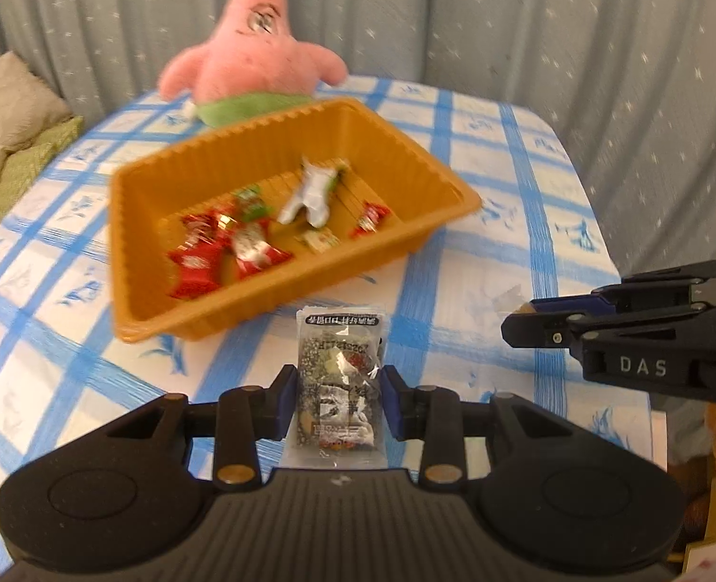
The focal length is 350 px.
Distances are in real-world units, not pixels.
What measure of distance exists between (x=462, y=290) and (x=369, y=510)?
0.254m

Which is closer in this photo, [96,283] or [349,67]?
[96,283]

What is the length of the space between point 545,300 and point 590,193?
0.771 metres

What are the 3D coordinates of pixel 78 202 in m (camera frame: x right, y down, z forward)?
(-0.361, -0.114, 0.342)

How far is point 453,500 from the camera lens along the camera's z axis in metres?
0.053

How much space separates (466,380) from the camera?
23.7cm

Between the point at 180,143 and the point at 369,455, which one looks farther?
the point at 180,143

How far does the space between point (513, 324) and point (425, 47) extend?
2.023 ft

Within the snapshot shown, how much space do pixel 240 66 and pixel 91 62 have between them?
89.0 centimetres

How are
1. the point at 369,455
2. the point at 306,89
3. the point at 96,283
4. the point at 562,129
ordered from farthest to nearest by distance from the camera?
the point at 562,129, the point at 306,89, the point at 96,283, the point at 369,455

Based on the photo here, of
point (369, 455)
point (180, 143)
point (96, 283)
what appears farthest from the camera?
point (180, 143)

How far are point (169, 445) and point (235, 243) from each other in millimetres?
221

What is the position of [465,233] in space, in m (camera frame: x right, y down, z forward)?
(0.104, -0.055, 0.329)

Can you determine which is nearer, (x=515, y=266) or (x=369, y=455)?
(x=369, y=455)

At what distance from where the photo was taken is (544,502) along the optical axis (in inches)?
1.91

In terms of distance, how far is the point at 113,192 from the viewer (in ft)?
0.828

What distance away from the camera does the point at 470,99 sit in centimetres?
57.7

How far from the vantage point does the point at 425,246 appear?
0.317 meters

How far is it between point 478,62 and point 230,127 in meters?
0.567

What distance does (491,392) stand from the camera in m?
0.232

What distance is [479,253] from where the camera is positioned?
31.5 centimetres

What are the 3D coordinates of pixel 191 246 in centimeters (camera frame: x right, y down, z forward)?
(-14.4, -3.8, 28.0)

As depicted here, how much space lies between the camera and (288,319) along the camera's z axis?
0.262m
